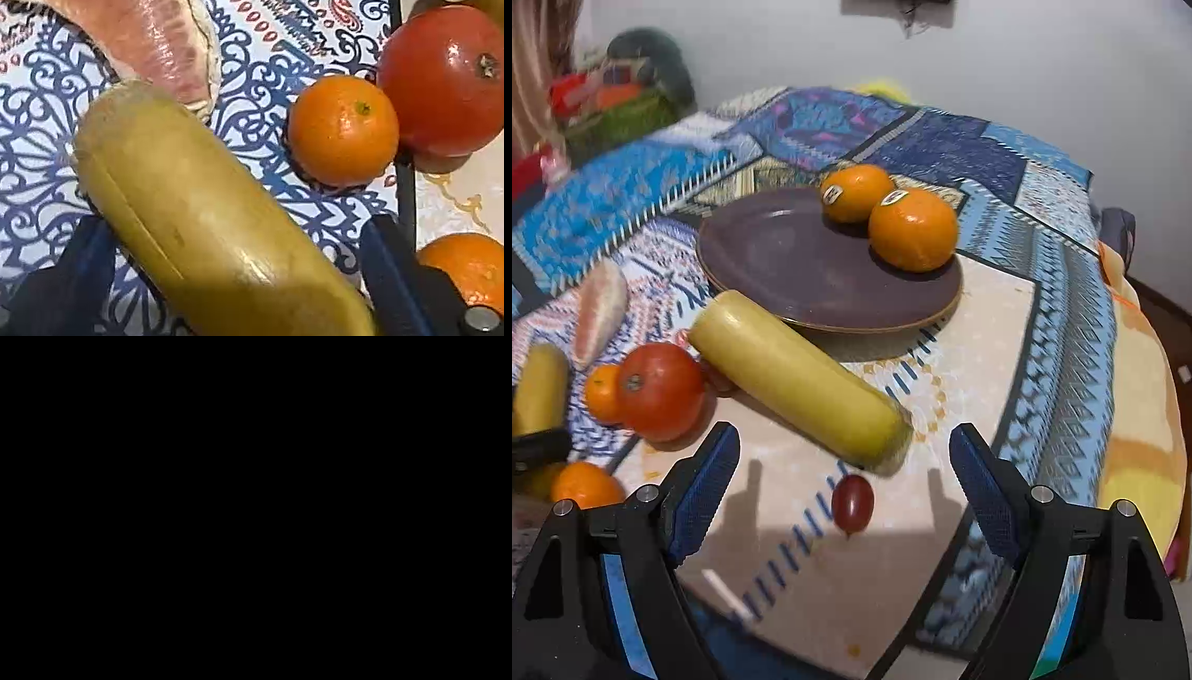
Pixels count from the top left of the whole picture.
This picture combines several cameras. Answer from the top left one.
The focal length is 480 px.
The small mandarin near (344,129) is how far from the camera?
131 mm
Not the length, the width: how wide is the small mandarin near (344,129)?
33 mm
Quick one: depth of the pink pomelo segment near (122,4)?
148 mm
